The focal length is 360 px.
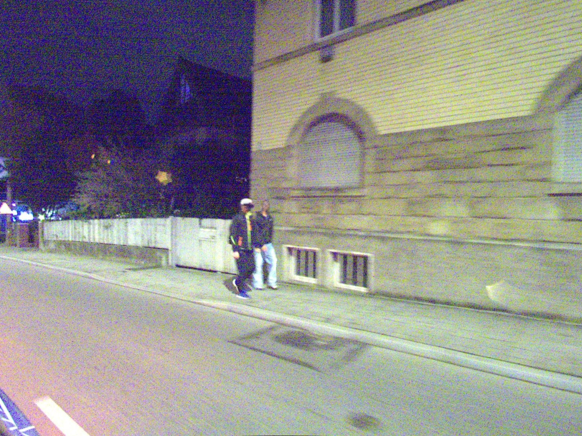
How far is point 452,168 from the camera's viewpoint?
231 inches

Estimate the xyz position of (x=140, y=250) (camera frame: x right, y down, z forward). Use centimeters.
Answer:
(-508, 108, 1216)

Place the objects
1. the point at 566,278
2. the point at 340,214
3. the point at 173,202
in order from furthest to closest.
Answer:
the point at 173,202 > the point at 340,214 > the point at 566,278

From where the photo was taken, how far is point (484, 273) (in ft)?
18.0

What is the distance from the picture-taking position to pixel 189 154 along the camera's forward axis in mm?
22968

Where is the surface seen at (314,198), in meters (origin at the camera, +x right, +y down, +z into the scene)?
(0.49, -0.40, 7.63)

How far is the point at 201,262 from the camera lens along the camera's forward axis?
10.3 m

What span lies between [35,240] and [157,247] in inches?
655

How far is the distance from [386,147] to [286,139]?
95.5 inches

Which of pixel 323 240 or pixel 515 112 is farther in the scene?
pixel 323 240

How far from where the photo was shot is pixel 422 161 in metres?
6.16

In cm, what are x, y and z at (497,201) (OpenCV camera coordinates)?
(307, -24, 545)

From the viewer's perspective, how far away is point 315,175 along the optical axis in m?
7.89

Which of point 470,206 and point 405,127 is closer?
point 470,206

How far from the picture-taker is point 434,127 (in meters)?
6.06

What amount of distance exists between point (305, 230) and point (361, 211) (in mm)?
1353

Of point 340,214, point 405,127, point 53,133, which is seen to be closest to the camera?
point 405,127

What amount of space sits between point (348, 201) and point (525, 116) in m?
3.10

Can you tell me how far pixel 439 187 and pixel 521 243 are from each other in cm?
142

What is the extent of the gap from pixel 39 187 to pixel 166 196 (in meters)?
17.6

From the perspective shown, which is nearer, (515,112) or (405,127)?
(515,112)

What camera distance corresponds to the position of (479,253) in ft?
18.2

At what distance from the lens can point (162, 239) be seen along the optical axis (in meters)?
11.4
